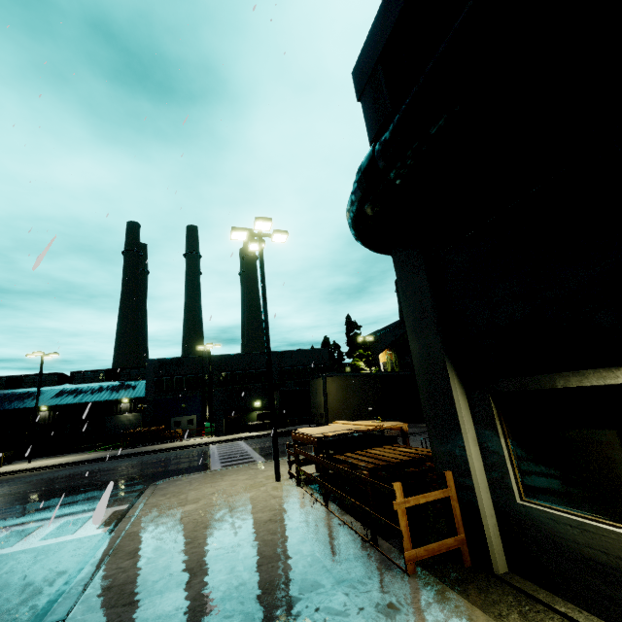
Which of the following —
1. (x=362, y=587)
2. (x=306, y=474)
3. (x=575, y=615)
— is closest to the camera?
(x=575, y=615)

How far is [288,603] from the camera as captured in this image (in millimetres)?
4250

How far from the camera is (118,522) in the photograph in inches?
361

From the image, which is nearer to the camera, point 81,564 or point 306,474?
point 81,564

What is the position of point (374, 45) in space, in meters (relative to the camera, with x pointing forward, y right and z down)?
(7.25, 1.48, -6.19)

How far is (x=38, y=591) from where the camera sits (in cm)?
588

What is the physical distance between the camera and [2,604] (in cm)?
556

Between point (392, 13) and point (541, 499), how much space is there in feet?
30.3

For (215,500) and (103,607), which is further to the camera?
(215,500)

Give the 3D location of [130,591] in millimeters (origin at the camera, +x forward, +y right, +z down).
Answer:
(5000, -2898, 4508)

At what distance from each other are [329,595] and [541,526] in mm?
2984

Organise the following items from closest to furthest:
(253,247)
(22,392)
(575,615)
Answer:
(575,615) < (253,247) < (22,392)

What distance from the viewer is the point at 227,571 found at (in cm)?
525

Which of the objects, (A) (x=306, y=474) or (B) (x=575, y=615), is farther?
(A) (x=306, y=474)

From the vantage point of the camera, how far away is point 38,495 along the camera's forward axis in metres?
14.9

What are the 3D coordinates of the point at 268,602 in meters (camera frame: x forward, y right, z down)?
(4.32, -0.59, 4.04)

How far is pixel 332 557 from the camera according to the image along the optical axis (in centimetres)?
532

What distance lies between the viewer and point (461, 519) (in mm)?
5051

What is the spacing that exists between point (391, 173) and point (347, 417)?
14.8 metres

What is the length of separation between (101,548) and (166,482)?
665cm

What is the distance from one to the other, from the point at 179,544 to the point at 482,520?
598 cm

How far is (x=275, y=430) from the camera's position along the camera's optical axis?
37.3 feet

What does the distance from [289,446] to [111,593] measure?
683 centimetres
